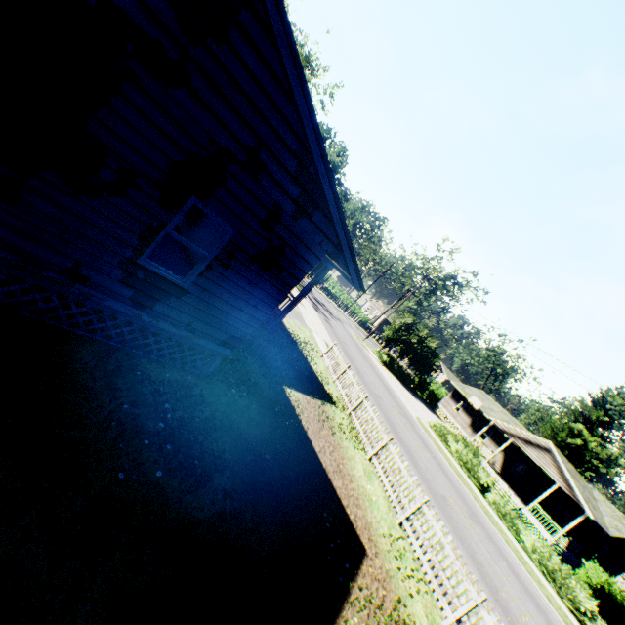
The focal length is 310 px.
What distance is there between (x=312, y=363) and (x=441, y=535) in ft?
29.7

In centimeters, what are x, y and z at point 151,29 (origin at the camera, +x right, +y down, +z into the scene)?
(-210, -369, 408)

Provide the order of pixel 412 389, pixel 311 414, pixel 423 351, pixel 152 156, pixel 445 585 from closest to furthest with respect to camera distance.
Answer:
pixel 152 156 < pixel 445 585 < pixel 311 414 < pixel 423 351 < pixel 412 389

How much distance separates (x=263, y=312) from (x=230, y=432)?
2882mm

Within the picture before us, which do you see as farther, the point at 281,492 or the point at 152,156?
the point at 281,492

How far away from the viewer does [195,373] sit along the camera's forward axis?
7.91m

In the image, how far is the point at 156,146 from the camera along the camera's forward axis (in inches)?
190

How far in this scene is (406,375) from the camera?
42.6m

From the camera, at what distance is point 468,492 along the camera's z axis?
20.2 meters

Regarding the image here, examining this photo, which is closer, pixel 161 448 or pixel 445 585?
pixel 161 448

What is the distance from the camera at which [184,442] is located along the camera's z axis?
591 cm

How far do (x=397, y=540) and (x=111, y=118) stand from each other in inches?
458

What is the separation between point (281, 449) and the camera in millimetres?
8172

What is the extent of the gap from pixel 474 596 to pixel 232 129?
11420 mm

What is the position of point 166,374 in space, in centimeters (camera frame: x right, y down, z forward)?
(-329, 140, 704)

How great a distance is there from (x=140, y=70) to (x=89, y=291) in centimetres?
356

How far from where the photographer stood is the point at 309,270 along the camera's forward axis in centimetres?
755

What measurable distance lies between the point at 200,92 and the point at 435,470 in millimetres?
20710

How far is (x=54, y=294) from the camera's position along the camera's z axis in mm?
5453

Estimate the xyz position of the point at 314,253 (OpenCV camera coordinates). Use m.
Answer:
(0.06, -1.39, 7.34)

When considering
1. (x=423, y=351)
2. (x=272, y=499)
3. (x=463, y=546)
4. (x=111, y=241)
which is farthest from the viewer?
(x=423, y=351)

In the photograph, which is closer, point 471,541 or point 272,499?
point 272,499

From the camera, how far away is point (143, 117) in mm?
4551
